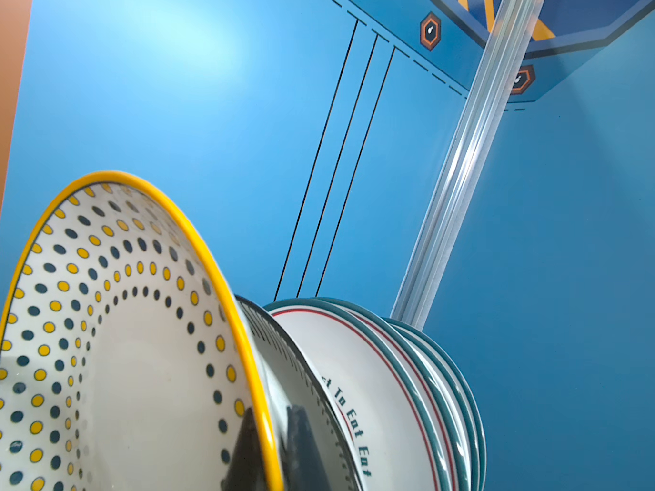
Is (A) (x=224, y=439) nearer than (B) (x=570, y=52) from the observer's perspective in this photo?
Yes

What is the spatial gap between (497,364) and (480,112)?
37.0 centimetres

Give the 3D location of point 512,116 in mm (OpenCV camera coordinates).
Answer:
(288, -192, 552)

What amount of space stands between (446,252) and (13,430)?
1.908 feet

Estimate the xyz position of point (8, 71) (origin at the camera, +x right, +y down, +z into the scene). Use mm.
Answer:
(-277, -141, 240)

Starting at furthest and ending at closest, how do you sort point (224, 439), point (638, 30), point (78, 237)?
1. point (638, 30)
2. point (78, 237)
3. point (224, 439)

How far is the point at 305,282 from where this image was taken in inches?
19.38

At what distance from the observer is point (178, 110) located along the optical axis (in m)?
0.33

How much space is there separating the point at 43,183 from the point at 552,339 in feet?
2.04

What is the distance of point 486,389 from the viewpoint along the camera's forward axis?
519mm

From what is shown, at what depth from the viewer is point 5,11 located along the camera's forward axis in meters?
0.23

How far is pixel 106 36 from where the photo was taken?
27.4cm

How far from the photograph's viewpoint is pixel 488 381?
51.8 centimetres

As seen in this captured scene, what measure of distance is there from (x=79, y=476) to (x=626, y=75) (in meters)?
0.66

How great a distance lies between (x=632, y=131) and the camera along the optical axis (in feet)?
1.44

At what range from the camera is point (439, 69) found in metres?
0.53

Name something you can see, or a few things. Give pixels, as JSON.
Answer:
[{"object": "yellow-rimmed plate", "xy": [133, 358]}]

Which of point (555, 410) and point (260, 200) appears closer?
point (260, 200)
